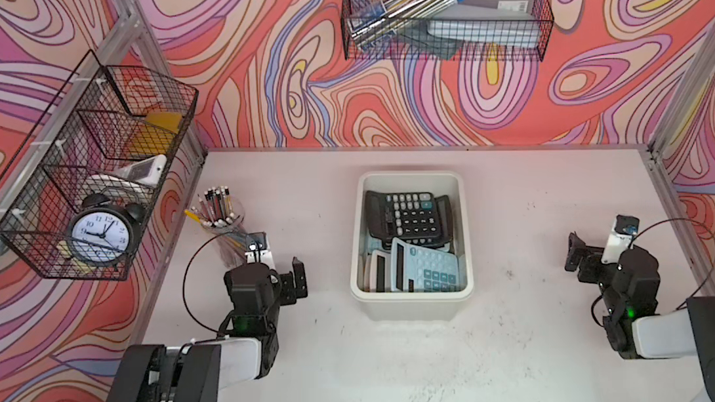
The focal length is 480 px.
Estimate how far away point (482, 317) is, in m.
0.94
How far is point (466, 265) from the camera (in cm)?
85.0
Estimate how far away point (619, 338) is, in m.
0.73
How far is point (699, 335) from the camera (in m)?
0.53
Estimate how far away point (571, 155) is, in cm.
124.9
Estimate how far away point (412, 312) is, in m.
0.81
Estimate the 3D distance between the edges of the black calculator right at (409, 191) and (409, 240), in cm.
11.2
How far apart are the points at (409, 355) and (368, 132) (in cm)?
57.6
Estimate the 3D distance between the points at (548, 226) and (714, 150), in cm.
39.0
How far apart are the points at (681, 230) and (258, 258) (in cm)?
92.3
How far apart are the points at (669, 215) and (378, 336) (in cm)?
73.2
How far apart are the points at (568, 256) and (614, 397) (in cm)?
25.7
